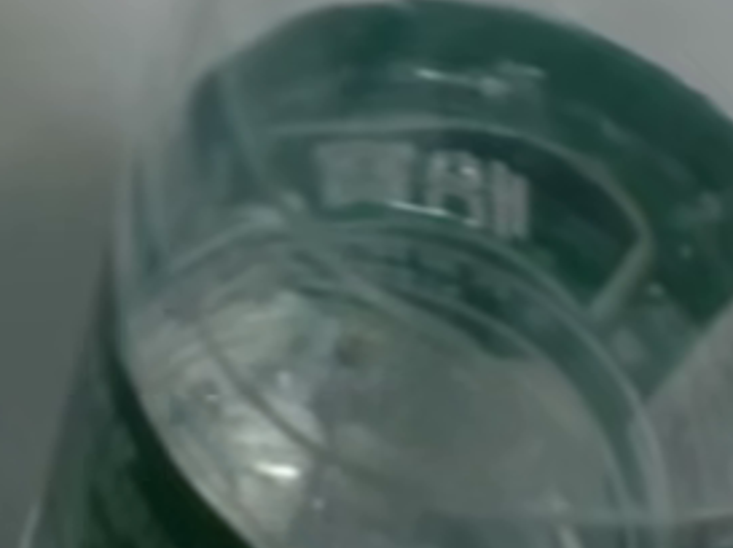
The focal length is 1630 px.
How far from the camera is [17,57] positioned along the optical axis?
0.204 m

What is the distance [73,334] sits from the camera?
0.596ft

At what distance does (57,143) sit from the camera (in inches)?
7.79

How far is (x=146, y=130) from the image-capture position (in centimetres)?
20.4

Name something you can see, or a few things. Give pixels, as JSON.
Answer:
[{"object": "bottle", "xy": [473, 433]}]

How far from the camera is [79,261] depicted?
18.8 cm

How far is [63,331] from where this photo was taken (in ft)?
0.594
